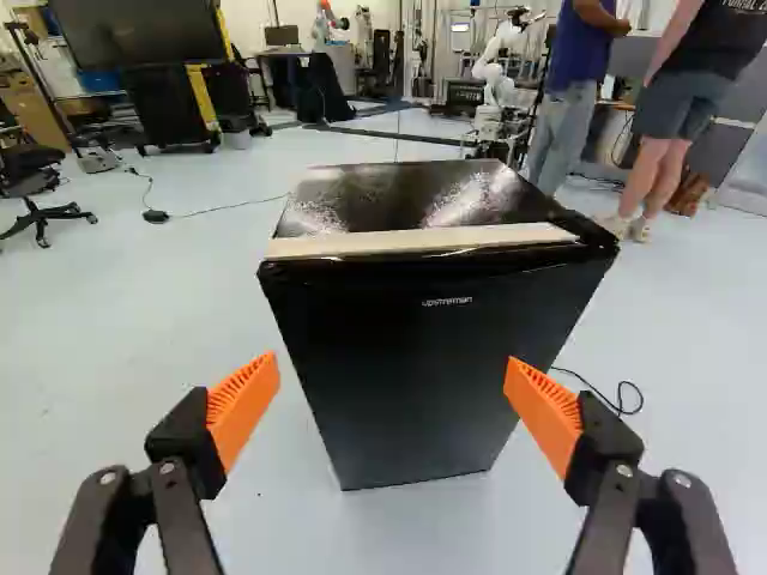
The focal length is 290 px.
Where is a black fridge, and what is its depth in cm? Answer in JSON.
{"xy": [421, 397], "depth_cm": 55.4}
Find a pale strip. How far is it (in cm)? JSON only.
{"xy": [421, 240], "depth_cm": 39.4}
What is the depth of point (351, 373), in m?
0.482
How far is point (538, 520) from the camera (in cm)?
80.4
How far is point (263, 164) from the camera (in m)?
3.345
